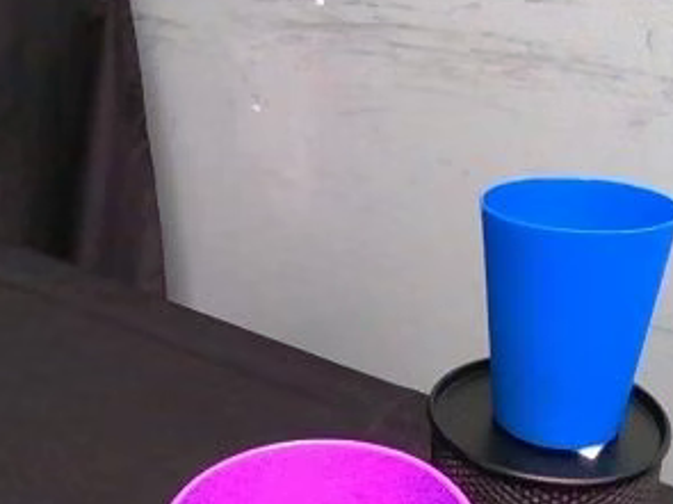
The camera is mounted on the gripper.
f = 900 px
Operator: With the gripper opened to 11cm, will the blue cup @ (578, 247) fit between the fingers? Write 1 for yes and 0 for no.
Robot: 1
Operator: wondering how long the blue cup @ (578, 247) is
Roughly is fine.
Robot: 10cm
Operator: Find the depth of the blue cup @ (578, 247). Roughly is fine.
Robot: 27cm
